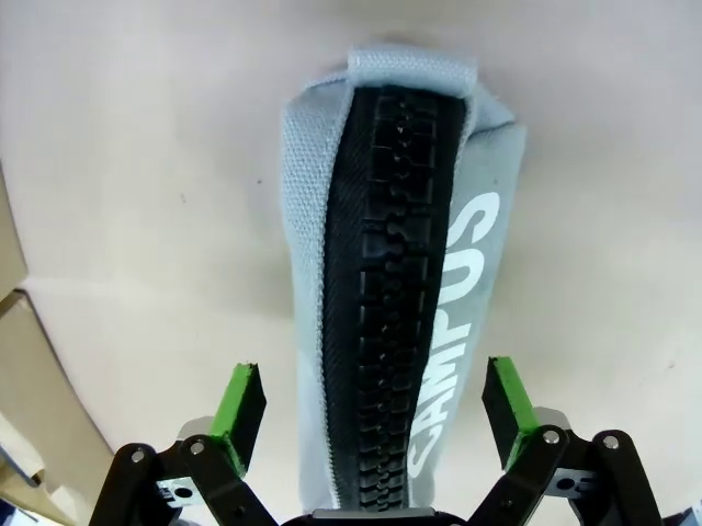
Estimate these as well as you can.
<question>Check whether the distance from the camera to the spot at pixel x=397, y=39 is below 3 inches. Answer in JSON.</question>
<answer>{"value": false}</answer>
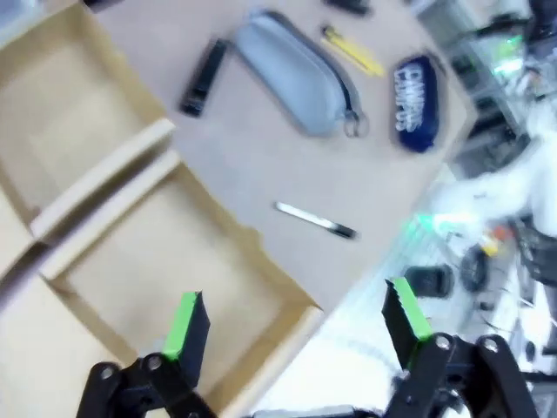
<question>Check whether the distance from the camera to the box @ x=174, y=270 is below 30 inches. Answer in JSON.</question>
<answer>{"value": true}</answer>
